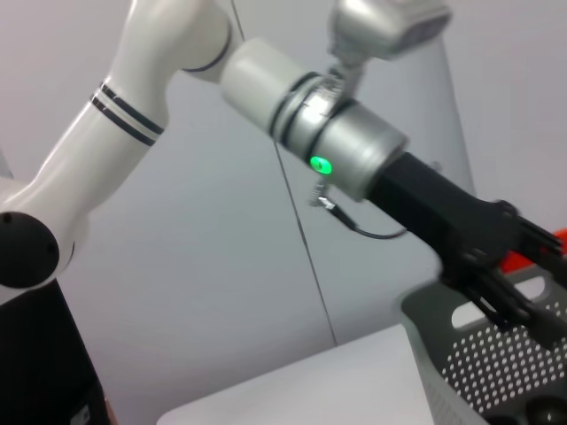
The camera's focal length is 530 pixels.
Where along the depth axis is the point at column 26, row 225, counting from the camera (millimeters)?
around 445 mm
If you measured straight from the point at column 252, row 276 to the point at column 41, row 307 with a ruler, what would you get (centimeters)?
around 35.5 cm
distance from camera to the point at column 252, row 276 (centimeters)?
around 90.2 cm
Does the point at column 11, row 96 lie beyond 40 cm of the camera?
yes
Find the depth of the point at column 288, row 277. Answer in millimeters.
around 907 mm
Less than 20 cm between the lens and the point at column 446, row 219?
no
